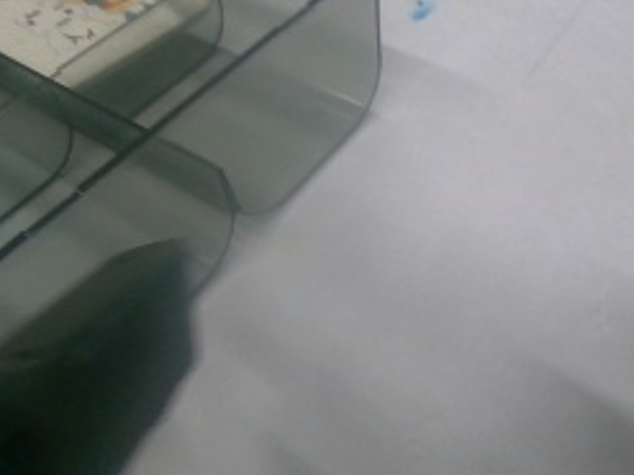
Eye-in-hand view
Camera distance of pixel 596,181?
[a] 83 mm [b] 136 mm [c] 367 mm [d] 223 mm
[b]
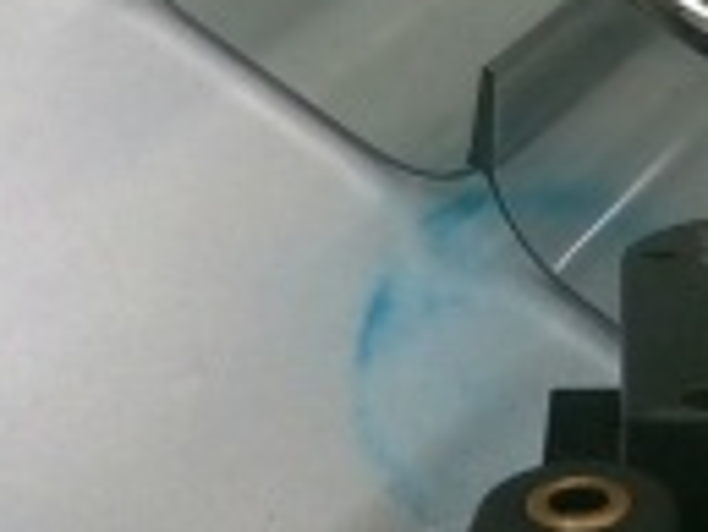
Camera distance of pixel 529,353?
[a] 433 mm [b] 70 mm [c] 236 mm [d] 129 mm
[d]
